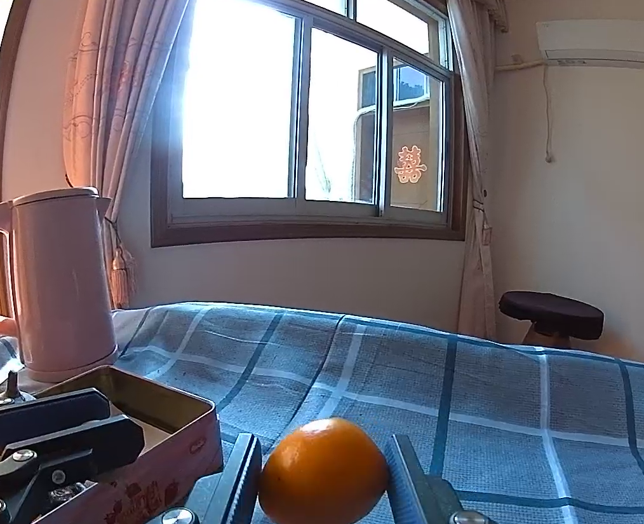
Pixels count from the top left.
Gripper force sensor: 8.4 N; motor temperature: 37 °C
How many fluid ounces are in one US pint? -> 16 fluid ounces
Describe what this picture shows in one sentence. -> A gripper's jaws are on either side of an orange fruit, with a pink kettle and an open box nearby on a blue checked cloth, in a room with a curtained window.
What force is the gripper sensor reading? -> 8.4 N
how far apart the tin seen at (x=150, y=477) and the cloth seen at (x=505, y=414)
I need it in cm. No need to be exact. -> 31
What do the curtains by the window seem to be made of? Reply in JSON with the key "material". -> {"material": "fabric"}
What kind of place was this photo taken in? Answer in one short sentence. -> It was taken indoors, in a room with a window.
